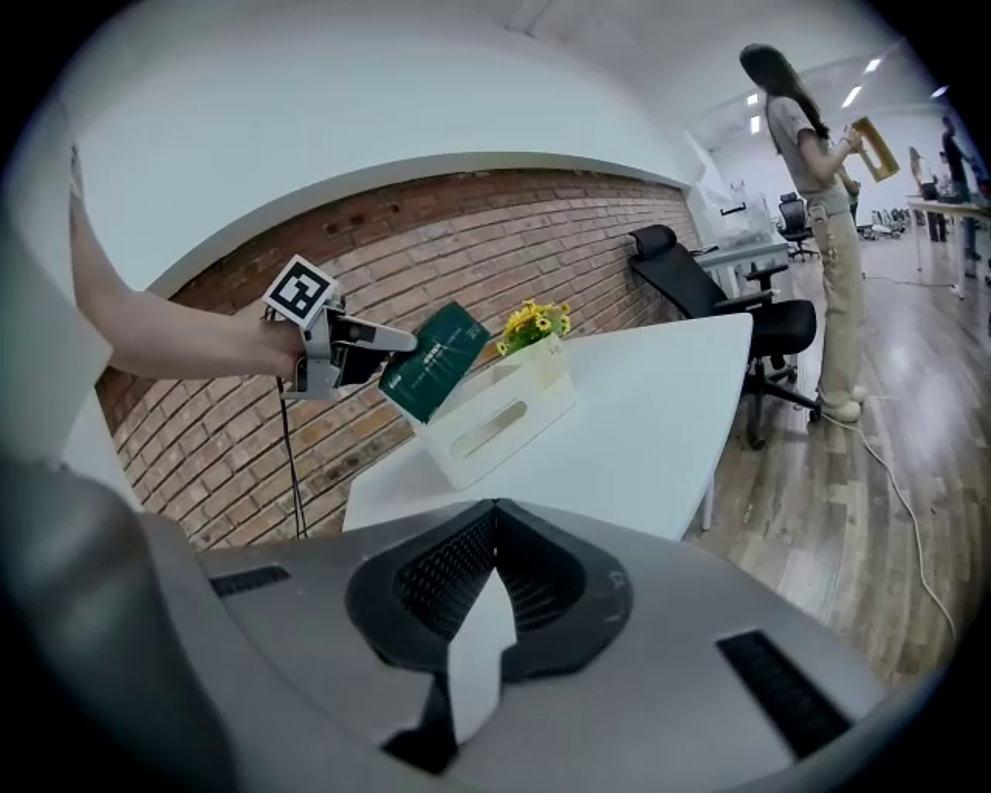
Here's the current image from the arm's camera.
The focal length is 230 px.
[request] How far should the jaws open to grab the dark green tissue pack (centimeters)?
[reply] Approx. 7.5 cm.
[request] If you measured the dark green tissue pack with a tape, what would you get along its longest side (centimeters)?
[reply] Approx. 15.5 cm.
